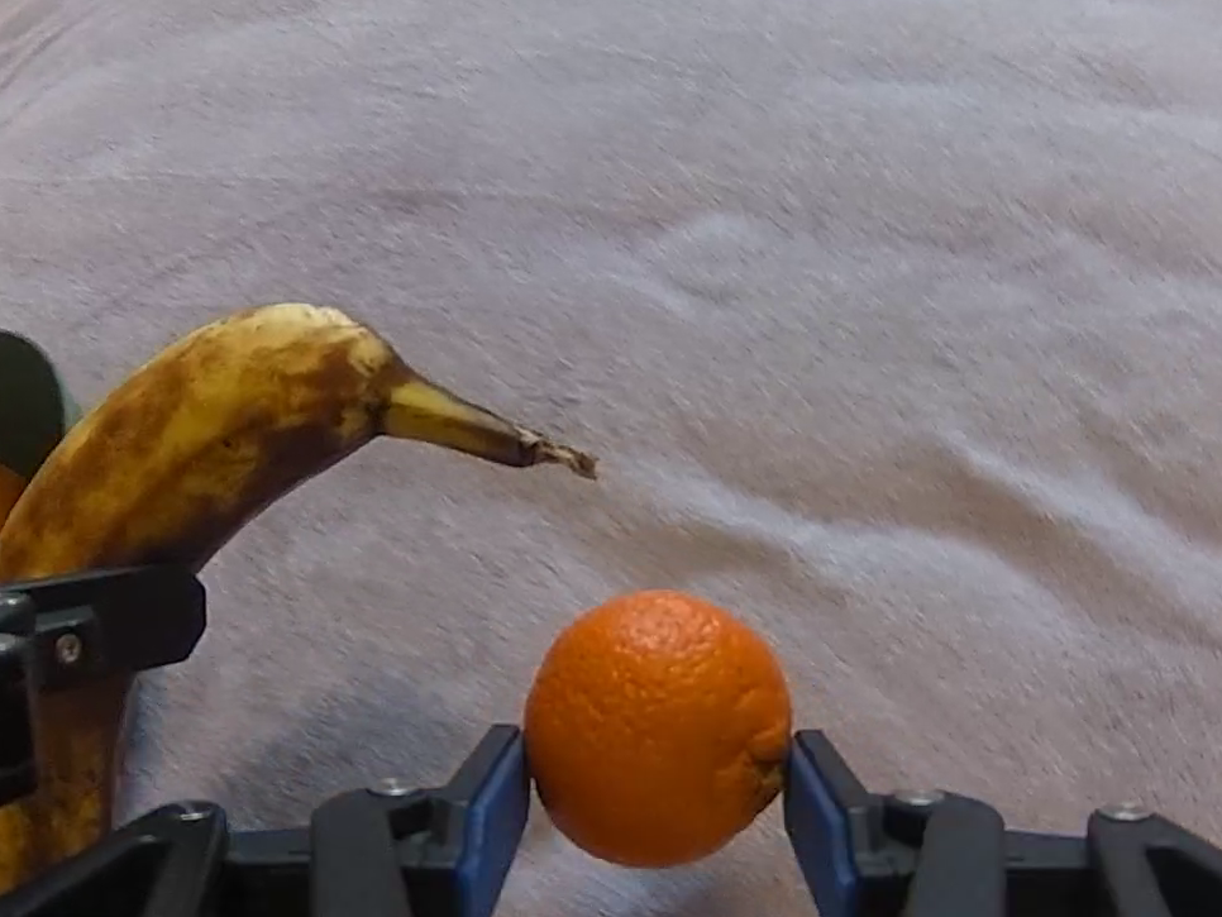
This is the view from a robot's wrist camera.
<question>Wedging a spacer between the brown-spotted banana near x=262, y=397 and the orange near x=655, y=711, should it be placed just right or left of the orange near x=655, y=711 in the image? Format: JSON</question>
<answer>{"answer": "left"}</answer>
<question>Which way does the brown-spotted banana near x=262, y=397 slide in the picture if it's pulled toward the orange near x=655, y=711, left or right? Format: JSON</question>
<answer>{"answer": "right"}</answer>
